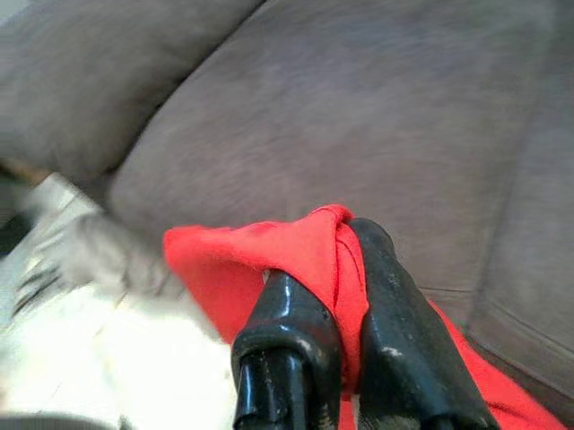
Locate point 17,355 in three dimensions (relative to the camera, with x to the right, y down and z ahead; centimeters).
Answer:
(-72.0, 38.8, 97.8)

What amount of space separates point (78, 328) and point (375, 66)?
97.1 cm

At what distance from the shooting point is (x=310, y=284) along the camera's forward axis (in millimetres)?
61

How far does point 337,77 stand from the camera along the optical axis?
487 mm

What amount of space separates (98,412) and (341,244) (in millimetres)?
975

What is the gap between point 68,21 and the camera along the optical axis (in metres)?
0.568

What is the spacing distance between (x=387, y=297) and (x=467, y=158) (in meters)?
0.358

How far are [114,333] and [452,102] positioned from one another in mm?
919

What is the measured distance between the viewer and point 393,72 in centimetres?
46.4

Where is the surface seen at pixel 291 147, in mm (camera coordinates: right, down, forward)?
(8, -77, 440)

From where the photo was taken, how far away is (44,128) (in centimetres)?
50.5

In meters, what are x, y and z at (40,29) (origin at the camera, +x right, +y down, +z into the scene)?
(-0.383, -0.285, 0.569)

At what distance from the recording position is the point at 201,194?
47.5 cm

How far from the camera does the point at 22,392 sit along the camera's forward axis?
907 mm

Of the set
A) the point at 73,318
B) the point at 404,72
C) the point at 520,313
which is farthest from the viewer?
the point at 73,318

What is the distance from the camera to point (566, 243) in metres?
0.301

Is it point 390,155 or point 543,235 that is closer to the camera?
point 543,235

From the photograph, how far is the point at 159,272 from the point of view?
0.785 meters

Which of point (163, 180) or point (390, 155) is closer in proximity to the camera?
point (390, 155)

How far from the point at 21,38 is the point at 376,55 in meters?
0.537

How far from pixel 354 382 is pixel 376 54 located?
51.3 centimetres

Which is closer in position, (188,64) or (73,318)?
(188,64)

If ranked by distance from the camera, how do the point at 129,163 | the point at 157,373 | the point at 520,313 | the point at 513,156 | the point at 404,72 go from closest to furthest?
the point at 520,313 → the point at 513,156 → the point at 404,72 → the point at 129,163 → the point at 157,373
